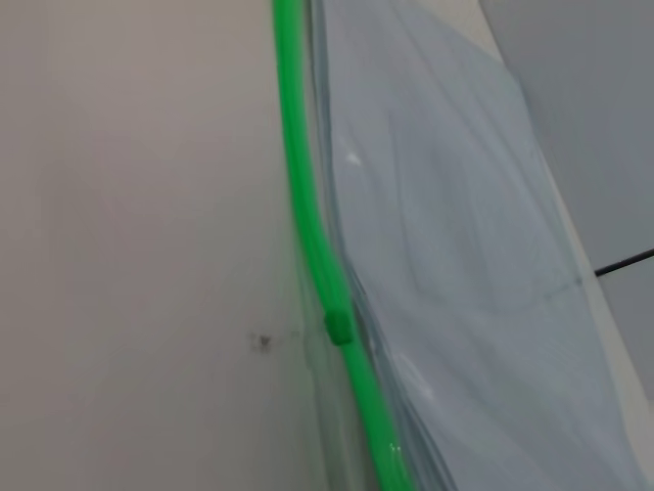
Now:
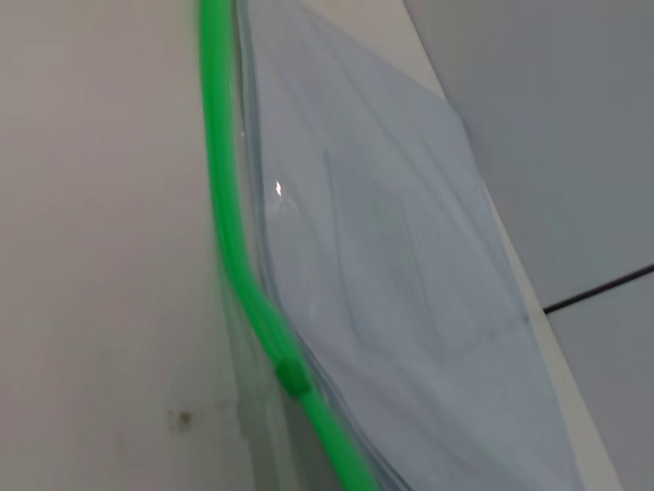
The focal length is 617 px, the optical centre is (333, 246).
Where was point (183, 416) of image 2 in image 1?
[262, 339]
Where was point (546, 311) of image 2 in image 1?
[597, 274]
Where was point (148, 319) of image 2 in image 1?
[233, 255]
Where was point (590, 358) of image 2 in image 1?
[640, 321]
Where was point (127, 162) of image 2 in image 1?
[212, 115]
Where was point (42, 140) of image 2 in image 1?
[142, 94]
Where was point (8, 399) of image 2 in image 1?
[122, 313]
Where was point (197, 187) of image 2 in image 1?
[272, 141]
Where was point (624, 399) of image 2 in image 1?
out of view
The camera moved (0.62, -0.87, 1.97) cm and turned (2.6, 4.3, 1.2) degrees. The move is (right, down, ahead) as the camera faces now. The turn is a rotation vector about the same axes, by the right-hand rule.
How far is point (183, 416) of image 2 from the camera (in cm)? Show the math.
In image 1: (262, 339)
Lens distortion: small
Without the rotation = (262, 339) rotated by (-2.6, -4.3, -1.2) degrees = (216, 371)
Disparity in y = 371 - 416 = -45 px
Pixels from centre = 371 - 246 = 125 px
Depth = (focal length · move down - pixels from centre · move ahead) / disparity = (617 · (-0.87) - 125 · 1.97) / (-45) = (-536.79 - 246.25) / (-45) = -783.04 / (-45) = 17.4 cm
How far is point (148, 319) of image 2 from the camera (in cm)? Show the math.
In image 1: (233, 255)
Lens distortion: small
Without the rotation = (233, 255) rotated by (-2.6, -4.3, -1.2) degrees = (185, 286)
Disparity in x = 185 - 148 = 37 px
Pixels from centre = 185 - 333 = -148 px
Depth = (focal length · move right - pixels from centre · move ahead) / disparity = (617 · 0.62 - (-148) · 1.97) / 37 = (382.54 - (-291.56)) / 37 = 674.1 / 37 = 18.2 cm
